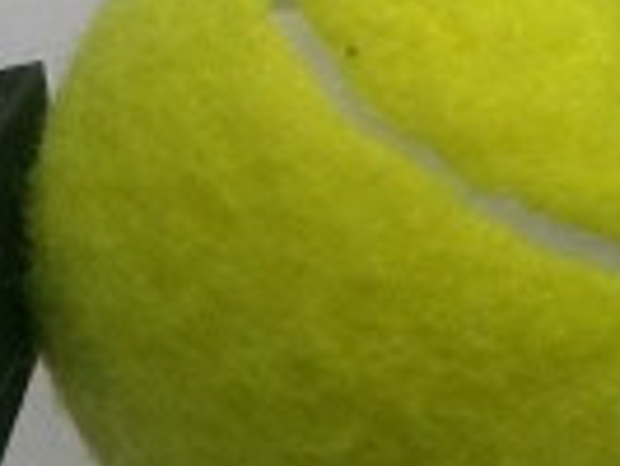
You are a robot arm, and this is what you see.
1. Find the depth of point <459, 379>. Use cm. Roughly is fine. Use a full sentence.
Point <459, 379> appears at a camera distance of 8 centimetres.
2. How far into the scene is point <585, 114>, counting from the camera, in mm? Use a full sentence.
The depth of point <585, 114> is 75 millimetres.
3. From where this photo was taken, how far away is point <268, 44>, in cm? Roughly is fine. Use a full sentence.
The distance from the camera to point <268, 44> is 8 centimetres.
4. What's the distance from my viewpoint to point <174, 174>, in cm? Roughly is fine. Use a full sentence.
From the lens, point <174, 174> is about 8 centimetres away.
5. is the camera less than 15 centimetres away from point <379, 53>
yes
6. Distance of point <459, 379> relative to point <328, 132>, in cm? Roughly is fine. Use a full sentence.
The actual distance between point <328, 132> and point <459, 379> is close to 2 centimetres.
